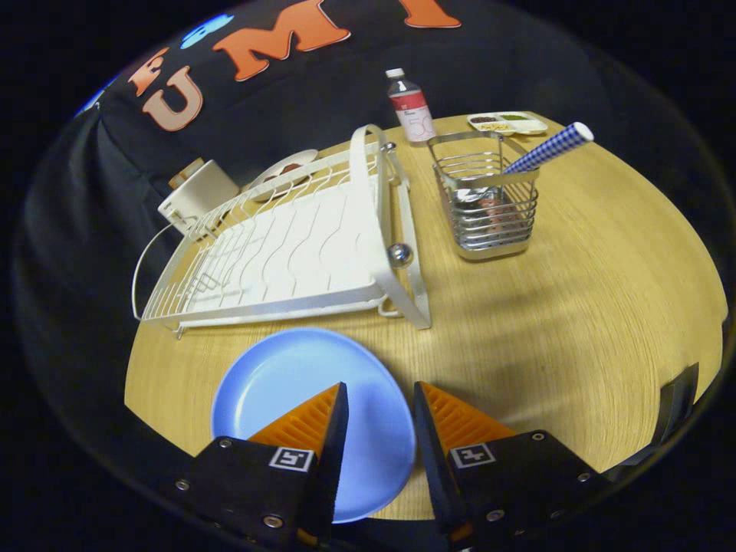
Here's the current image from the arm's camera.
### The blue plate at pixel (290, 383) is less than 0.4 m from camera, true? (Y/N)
Y

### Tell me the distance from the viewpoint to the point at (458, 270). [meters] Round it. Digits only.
0.21

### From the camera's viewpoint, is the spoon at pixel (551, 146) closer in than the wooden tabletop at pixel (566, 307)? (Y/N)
Y

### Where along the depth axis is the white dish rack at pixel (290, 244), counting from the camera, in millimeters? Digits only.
319

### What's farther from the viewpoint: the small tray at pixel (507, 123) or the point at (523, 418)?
small tray at pixel (507, 123)

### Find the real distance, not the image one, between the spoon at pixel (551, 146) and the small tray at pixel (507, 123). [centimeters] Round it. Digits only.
40

